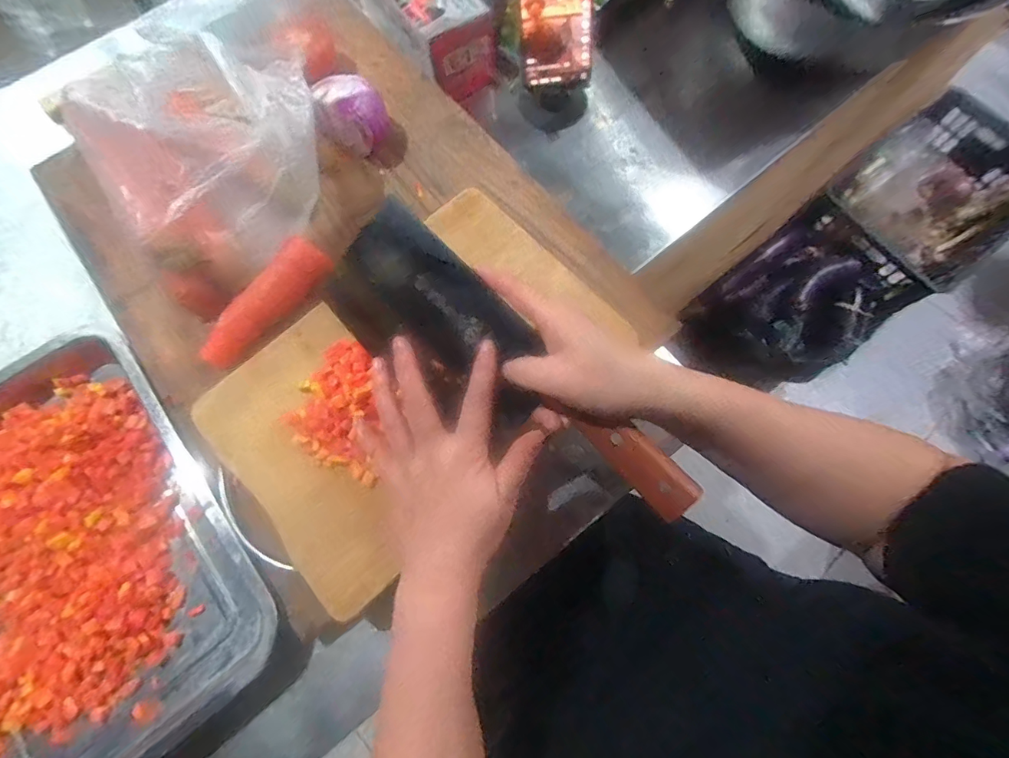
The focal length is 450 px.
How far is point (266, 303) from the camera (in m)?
0.37
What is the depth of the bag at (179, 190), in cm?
37.1
